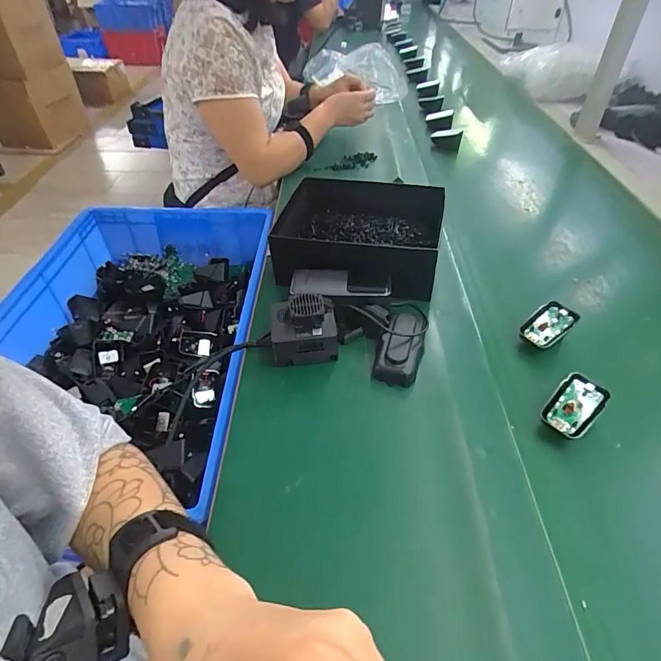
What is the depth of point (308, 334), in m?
0.496
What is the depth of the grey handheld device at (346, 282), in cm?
56.2
